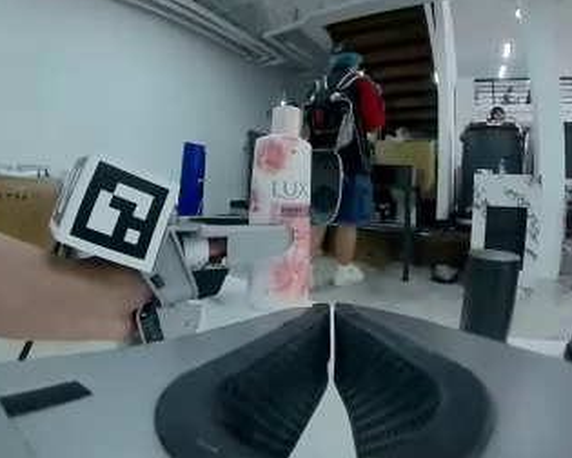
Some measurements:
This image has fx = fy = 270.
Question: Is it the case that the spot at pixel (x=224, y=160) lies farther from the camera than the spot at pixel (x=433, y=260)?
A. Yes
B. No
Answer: A

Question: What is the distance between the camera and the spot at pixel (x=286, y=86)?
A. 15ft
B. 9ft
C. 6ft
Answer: A

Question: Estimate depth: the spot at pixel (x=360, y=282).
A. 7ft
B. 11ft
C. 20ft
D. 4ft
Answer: A

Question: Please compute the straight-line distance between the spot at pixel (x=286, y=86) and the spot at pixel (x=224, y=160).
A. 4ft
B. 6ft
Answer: B

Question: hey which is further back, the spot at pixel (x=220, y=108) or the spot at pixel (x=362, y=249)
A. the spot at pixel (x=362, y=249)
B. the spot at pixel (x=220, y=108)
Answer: B

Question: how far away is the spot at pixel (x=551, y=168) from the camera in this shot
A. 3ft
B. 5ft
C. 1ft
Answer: B

